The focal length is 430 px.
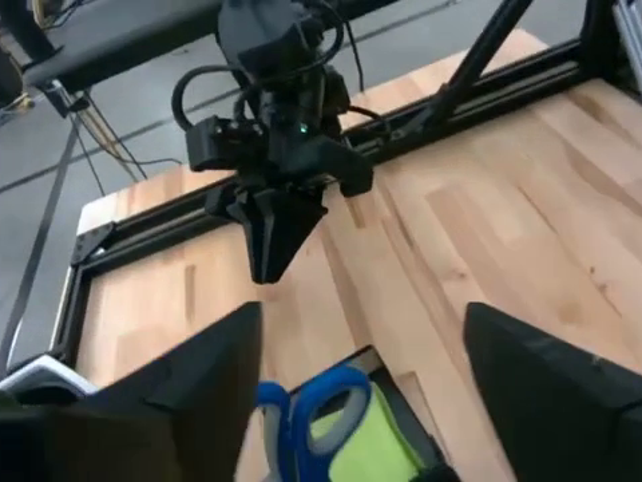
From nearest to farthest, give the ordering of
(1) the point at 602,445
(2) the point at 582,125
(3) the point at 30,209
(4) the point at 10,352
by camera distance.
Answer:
(1) the point at 602,445 → (2) the point at 582,125 → (4) the point at 10,352 → (3) the point at 30,209

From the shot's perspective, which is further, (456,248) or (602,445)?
(456,248)

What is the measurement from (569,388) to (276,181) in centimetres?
30.2

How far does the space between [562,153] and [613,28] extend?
0.170 meters

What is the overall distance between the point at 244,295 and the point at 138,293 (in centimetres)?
15.1

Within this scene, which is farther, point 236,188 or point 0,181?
point 0,181

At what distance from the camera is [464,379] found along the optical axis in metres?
0.357

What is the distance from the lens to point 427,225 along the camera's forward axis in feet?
1.551

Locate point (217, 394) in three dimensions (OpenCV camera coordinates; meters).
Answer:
(-0.018, 0.026, 0.074)

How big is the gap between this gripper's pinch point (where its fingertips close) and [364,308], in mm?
326

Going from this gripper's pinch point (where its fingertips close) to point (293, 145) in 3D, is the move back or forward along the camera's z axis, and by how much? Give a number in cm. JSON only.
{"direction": "forward", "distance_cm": 21.6}

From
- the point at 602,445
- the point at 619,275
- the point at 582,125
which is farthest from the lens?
the point at 582,125

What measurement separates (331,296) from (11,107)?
424.6 centimetres

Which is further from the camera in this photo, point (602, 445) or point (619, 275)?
point (619, 275)

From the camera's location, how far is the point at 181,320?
0.492 m

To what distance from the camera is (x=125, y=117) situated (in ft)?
9.137

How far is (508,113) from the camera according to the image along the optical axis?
54.9 cm

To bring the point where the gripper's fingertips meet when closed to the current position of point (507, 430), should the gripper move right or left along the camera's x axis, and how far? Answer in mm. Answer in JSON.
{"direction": "right", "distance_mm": 26}

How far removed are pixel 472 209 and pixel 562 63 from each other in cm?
26.7

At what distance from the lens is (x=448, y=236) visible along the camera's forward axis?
45.5 cm

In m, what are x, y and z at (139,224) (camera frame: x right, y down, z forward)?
(-0.254, -0.023, 0.609)

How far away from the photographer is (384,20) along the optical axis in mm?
2578

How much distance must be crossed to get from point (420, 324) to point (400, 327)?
1.9 cm

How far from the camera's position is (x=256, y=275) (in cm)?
36.5

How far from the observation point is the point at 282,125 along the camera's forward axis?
34.8 centimetres

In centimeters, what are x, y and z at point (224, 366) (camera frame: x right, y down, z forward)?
(-1.7, 2.2, 7.7)

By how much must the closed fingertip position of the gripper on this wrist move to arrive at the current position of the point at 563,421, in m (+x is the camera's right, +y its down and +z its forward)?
(0.028, 0.009, -0.041)
